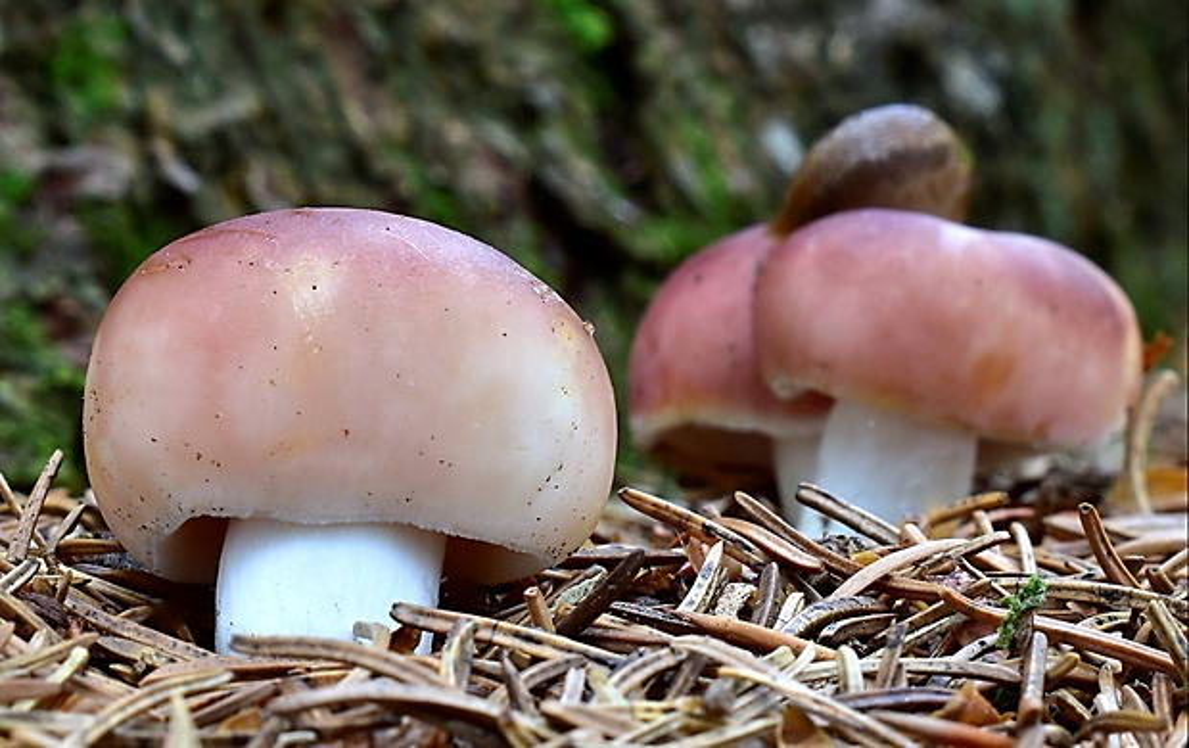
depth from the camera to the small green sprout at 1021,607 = 0.192 m
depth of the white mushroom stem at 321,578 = 0.190 m
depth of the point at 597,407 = 0.196 m
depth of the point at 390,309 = 0.185 m
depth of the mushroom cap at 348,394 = 0.183 m
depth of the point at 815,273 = 0.273 m
